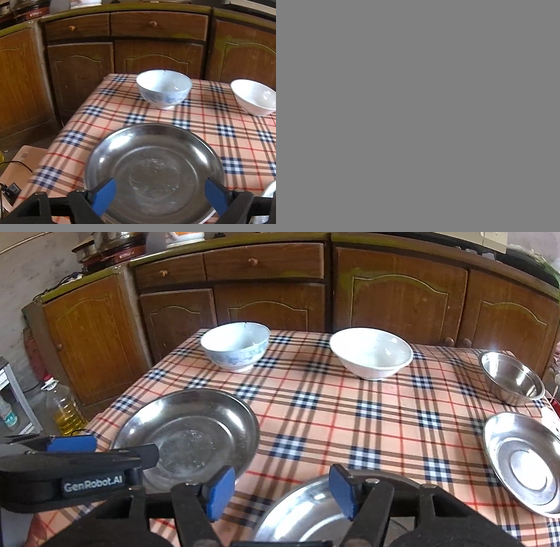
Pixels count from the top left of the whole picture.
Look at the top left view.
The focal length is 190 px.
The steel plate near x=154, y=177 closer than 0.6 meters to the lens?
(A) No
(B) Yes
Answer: B
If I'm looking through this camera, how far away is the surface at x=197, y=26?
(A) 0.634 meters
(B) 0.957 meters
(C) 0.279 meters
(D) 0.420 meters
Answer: A
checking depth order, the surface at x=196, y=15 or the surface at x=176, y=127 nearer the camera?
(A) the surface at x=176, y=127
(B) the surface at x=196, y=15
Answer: A
